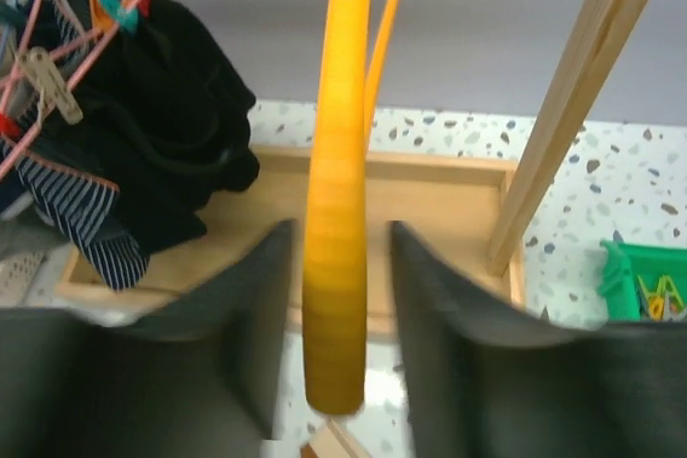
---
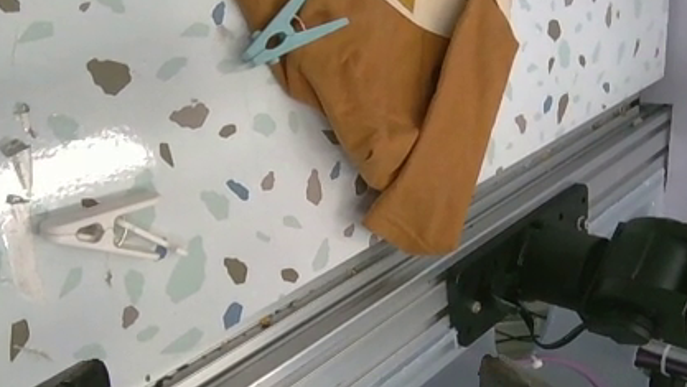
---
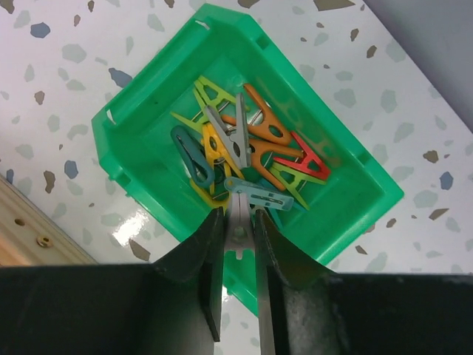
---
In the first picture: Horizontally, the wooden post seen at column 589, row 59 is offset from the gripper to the right.
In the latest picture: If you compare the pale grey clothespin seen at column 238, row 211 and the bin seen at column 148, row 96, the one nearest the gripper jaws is the pale grey clothespin.
